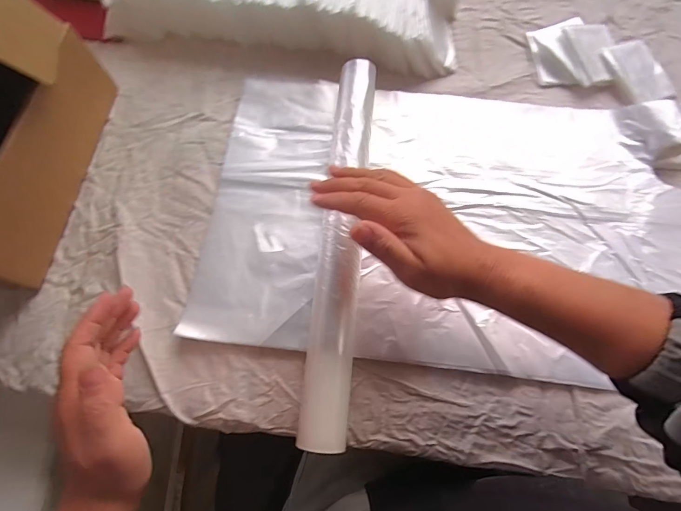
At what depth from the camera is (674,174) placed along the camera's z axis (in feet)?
1.281

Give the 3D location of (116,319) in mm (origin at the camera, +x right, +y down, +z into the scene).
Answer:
(-167, 48, 266)

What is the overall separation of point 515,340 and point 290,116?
334 millimetres

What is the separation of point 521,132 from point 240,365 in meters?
0.390

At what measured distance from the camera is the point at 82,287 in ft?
1.153

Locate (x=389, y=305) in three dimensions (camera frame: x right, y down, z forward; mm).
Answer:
(47, 48, 338)

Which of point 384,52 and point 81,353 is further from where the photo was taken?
point 384,52

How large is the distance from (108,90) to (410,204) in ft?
1.289

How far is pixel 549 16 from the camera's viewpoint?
0.471 m

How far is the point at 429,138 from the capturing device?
0.398 m

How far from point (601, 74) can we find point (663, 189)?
155 millimetres

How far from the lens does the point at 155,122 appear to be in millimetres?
419

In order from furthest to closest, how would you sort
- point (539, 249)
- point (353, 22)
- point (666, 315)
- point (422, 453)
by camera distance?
1. point (353, 22)
2. point (539, 249)
3. point (422, 453)
4. point (666, 315)

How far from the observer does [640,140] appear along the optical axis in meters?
0.388

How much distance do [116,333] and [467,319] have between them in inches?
11.66

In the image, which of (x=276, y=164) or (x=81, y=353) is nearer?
(x=81, y=353)

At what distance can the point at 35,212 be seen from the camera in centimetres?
34.3

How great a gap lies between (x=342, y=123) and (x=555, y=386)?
1.052 ft

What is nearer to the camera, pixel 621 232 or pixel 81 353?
pixel 81 353

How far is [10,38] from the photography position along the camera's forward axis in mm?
295

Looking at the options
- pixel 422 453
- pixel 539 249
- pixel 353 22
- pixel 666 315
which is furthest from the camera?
pixel 353 22

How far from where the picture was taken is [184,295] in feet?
1.156

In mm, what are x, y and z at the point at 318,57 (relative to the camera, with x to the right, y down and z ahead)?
(-28, -250, 450)
